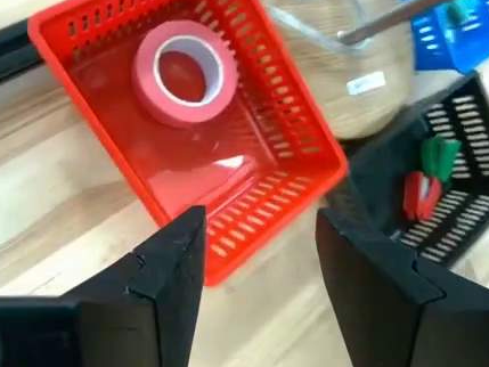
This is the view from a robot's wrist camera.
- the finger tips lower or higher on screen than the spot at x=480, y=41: lower
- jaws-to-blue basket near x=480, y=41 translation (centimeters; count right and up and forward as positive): [+20.5, +4.9, +23.9]
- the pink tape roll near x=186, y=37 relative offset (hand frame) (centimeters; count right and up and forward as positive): [-3.7, +5.3, +13.9]
